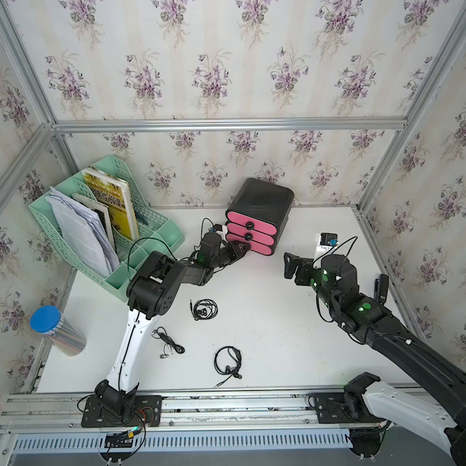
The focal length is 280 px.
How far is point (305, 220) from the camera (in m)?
1.201
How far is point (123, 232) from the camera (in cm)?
105.2
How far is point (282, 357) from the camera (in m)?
0.848
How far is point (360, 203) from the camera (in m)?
1.251
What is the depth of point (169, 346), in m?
0.850
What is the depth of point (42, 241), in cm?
94.6
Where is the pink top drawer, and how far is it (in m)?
(270, 227), 0.945 m
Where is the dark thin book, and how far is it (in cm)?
(102, 210), 92.9 cm
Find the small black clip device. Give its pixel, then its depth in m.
(383, 279), 0.961 m
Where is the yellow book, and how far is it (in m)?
(115, 193), 0.940 m
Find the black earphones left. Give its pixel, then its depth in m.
(160, 332), 0.879 m
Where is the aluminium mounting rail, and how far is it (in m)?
(48, 410), 0.761 m
